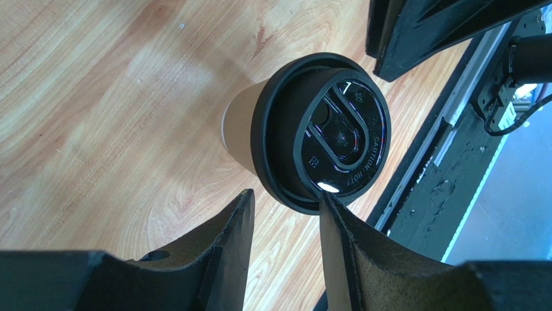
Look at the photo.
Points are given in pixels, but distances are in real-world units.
line length pixel (30, 17) to pixel (488, 48): 18.6 in
pixel (182, 223) depth: 9.0 in
est. distance pixel (524, 89) to pixel (226, 88): 18.1 in
